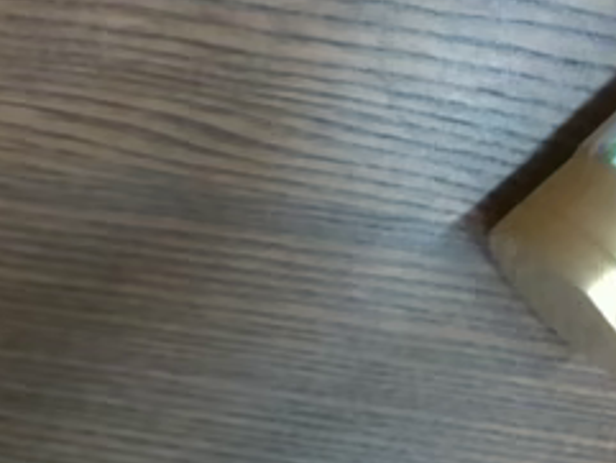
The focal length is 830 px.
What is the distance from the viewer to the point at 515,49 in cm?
21.6

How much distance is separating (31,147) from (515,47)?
12.6cm

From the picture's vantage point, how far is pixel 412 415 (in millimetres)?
223

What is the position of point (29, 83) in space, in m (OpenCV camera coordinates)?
(-0.072, -0.038, 0.215)

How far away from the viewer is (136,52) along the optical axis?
0.214m

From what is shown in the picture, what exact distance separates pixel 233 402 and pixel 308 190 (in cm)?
6.0

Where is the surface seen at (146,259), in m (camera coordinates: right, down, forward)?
(-0.043, 0.008, 0.219)

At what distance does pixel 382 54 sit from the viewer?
0.216 metres

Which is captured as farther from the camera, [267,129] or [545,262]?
[267,129]

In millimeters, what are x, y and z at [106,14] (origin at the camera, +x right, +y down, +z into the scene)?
(-51, -55, 213)

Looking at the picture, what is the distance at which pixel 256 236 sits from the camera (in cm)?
21.9

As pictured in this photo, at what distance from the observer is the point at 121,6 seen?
0.700ft

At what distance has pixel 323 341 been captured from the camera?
0.221m

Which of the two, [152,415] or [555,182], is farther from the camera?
[152,415]

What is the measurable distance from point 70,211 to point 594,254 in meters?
0.130

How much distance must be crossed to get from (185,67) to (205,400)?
88 millimetres

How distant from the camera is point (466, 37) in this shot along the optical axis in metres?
0.215

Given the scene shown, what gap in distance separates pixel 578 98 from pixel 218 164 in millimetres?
94

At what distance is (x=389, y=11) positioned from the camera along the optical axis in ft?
0.704

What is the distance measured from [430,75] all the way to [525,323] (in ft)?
0.228

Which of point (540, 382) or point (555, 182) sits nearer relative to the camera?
point (555, 182)
